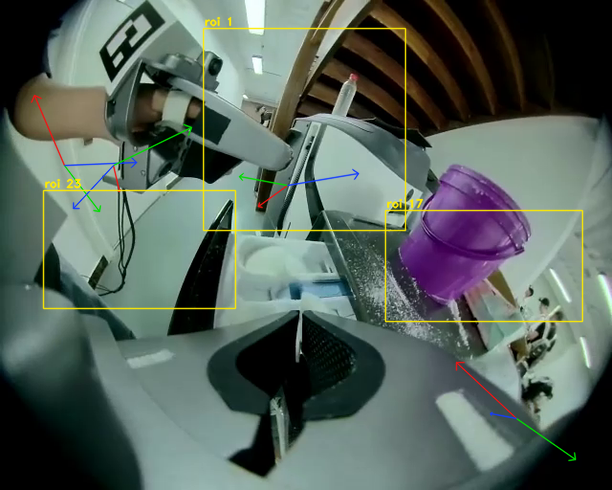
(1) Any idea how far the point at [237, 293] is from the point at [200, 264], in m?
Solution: Looks like 0.053 m.
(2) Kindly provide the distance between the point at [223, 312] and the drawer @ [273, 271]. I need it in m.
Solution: They're about 0.080 m apart.
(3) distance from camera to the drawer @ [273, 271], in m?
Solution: Its depth is about 0.186 m.
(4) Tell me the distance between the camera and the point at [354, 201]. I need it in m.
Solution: Close to 0.439 m.
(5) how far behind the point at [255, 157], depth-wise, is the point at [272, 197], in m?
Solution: 0.750 m farther.
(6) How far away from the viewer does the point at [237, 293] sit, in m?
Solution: It's 0.144 m away.
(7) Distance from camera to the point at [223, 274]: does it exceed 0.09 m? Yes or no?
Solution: yes
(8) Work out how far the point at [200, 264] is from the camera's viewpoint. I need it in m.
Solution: Roughly 0.110 m.
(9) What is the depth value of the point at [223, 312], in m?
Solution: Roughly 0.120 m.
